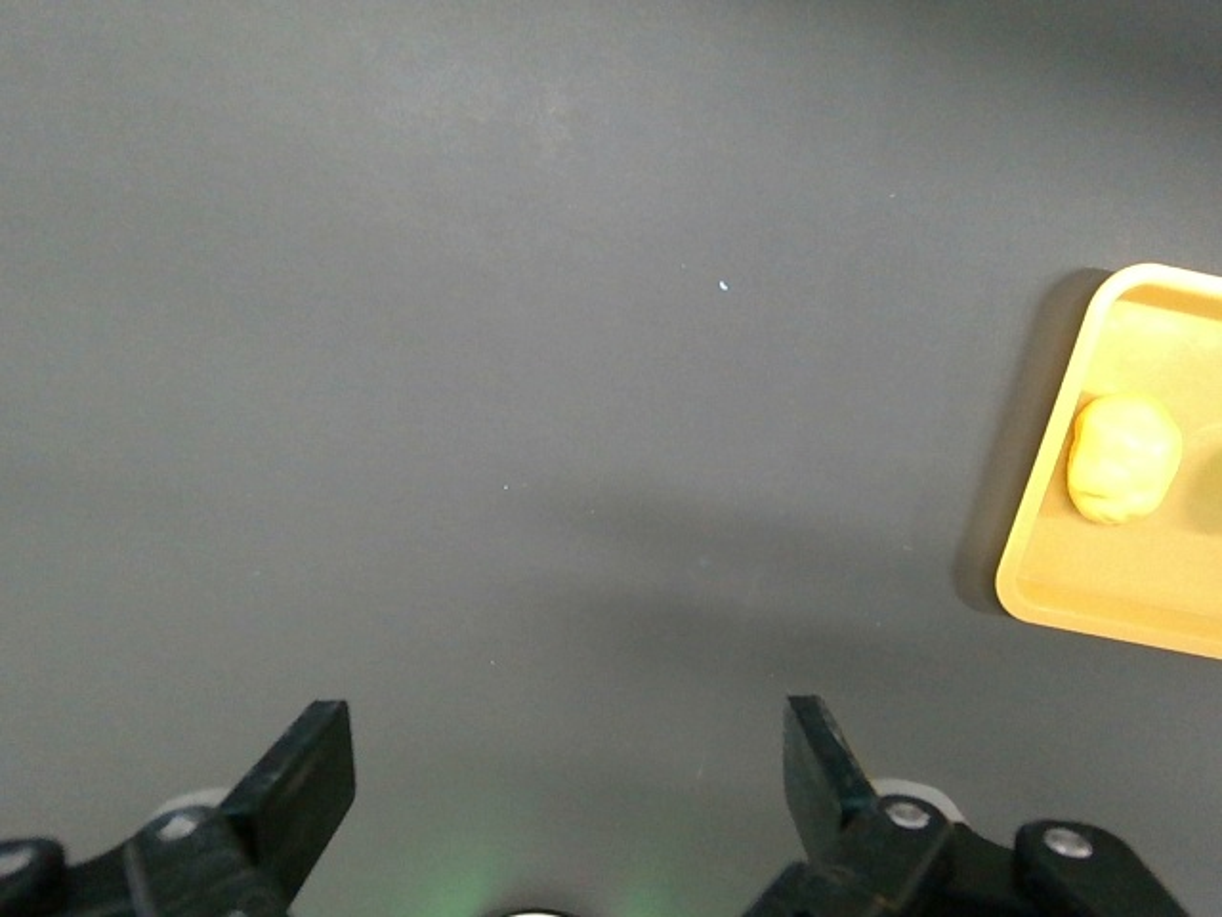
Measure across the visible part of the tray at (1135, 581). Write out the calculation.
Physical span ≈ 26.4 cm
Opposite edges: (1109, 279), (1109, 637)
Span in pixels = 637 - 279 = 358 px
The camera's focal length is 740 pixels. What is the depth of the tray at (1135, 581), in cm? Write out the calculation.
Distance from the camera = focal length * physical span / span in pixels = 740 * 26.4 / 358 = 54.6 cm
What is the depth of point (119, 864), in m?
0.103
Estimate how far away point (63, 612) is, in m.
0.586
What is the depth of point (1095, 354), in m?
0.525
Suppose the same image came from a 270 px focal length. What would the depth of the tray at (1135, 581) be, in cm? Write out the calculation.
Distance from the camera = focal length * physical span / span in pixels = 270 * 26.4 / 358 = 19.9 cm
